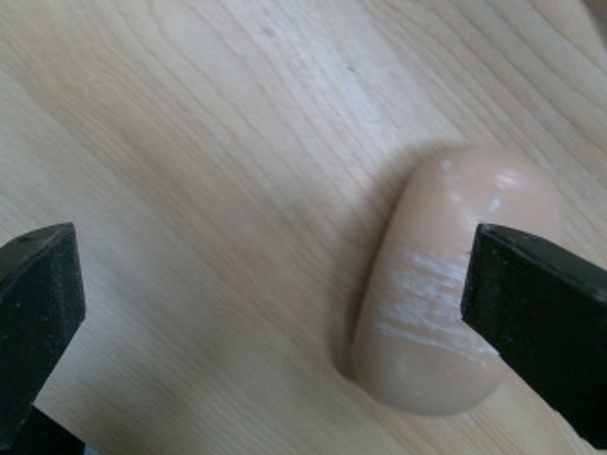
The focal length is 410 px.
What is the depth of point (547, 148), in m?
0.14
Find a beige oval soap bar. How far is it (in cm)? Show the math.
Pixel: (429, 368)
Edge pixels: (402, 409), (506, 154)
Size in pixels = √((506 - 402)² + (409 - 154)²) = 275 px
True size ≈ 8.8 cm
Depth = focal length · true size / size in pixels = 410 · 8.8 / 275 = 13.1 cm
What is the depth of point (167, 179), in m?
0.13
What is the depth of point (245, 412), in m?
0.15
